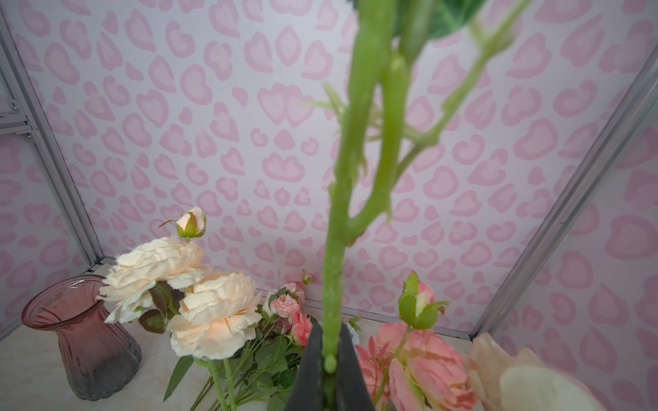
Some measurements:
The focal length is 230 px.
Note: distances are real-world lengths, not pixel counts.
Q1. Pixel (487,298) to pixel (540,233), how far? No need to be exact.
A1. About 212mm.

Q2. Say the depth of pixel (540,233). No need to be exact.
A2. About 504mm.

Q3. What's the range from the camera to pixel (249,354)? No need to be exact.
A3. About 506mm.

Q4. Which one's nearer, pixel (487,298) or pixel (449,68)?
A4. Pixel (449,68).

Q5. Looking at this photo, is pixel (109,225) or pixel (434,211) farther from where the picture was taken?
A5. Pixel (109,225).

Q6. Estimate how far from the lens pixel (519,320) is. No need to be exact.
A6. About 559mm.

